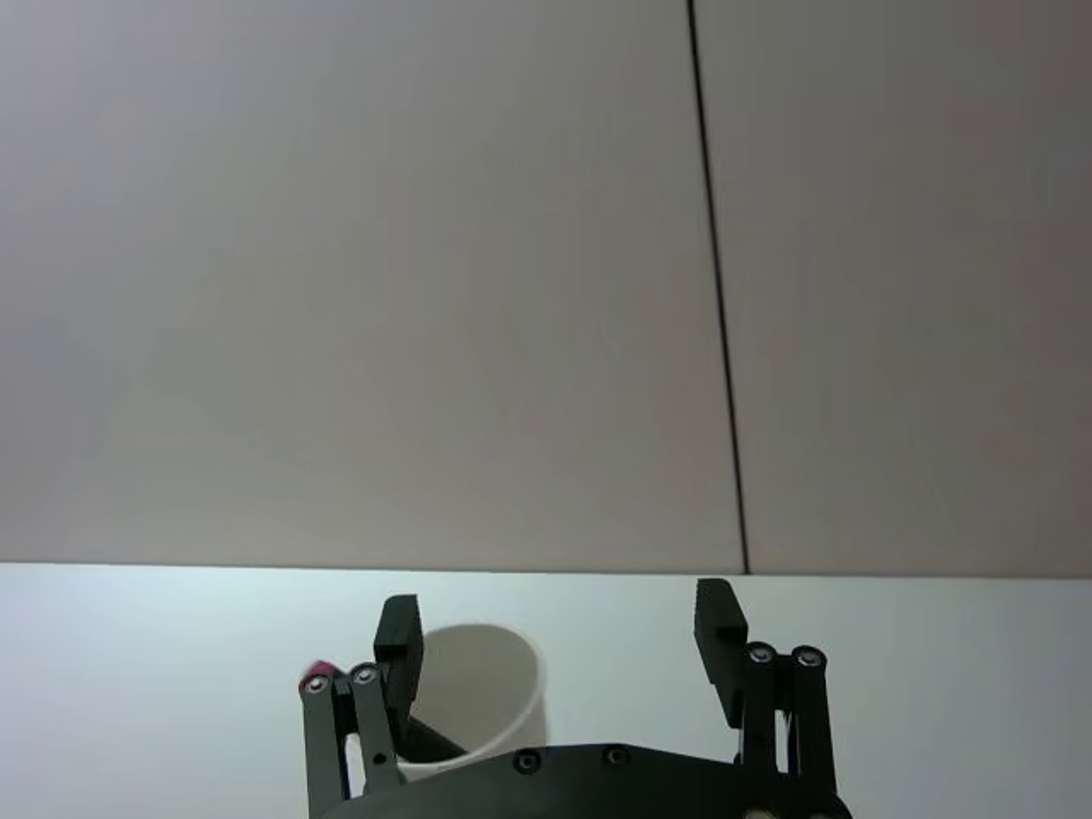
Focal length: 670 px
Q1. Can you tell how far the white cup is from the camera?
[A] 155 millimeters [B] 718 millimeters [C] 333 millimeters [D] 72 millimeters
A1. C

